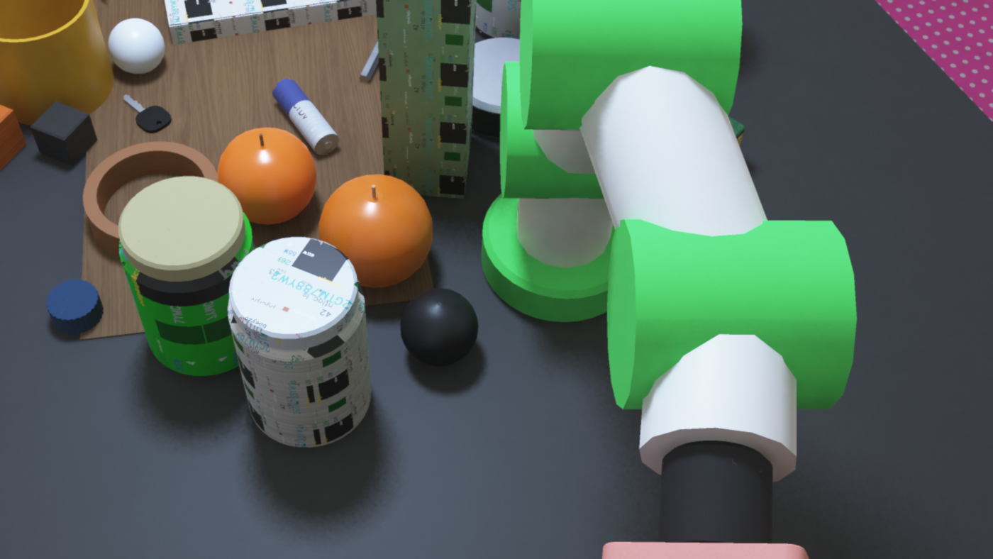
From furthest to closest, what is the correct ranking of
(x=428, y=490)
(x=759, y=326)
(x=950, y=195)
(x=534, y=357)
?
(x=950, y=195) > (x=534, y=357) > (x=428, y=490) > (x=759, y=326)

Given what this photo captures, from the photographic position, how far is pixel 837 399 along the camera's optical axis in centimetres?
52.1

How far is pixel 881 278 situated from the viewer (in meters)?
0.867

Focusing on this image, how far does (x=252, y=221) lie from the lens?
2.800 feet

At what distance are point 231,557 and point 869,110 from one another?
0.606 metres

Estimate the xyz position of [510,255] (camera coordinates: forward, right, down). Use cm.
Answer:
(82.1, 0.9, -1.7)

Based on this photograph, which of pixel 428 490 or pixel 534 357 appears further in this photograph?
pixel 534 357

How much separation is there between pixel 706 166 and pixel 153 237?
1.149ft

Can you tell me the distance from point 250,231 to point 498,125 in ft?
0.820

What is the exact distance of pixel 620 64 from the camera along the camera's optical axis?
53.1 cm

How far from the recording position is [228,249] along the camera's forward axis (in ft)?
2.331

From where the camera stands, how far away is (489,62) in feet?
3.070

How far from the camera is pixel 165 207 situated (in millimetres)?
725

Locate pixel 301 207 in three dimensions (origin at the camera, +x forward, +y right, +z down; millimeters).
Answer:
(852, -138, -51)

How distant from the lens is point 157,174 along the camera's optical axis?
89.6cm

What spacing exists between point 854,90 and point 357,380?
0.504m

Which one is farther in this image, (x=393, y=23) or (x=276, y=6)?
(x=276, y=6)
